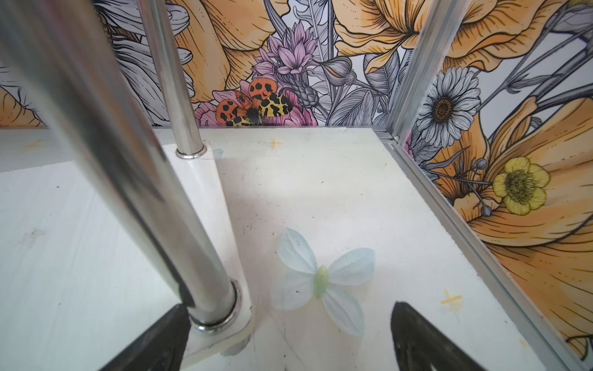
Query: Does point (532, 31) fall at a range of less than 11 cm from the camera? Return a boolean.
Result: False
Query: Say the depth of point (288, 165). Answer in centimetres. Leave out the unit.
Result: 32.5
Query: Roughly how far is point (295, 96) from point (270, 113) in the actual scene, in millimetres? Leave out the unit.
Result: 61
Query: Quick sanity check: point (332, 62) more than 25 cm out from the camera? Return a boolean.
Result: True
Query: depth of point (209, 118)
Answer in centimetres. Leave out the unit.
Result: 42.3
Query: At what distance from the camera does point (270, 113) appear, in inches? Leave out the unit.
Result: 17.0
